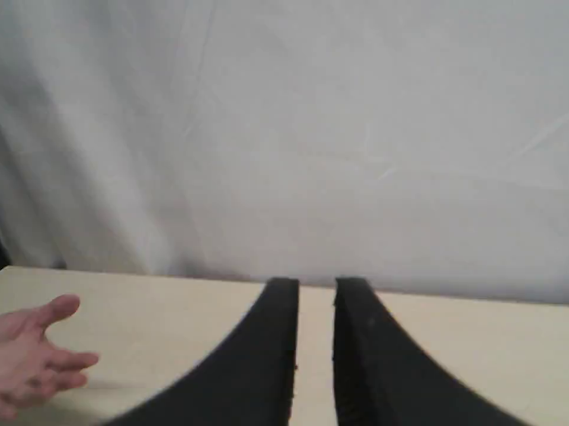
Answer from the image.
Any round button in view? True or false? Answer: False.
How far does the camera sit from point (134, 231), in centimetres? Just the number. Answer: 80.6
distance from camera to point (117, 190), in centimetres? Just the number. Answer: 77.9
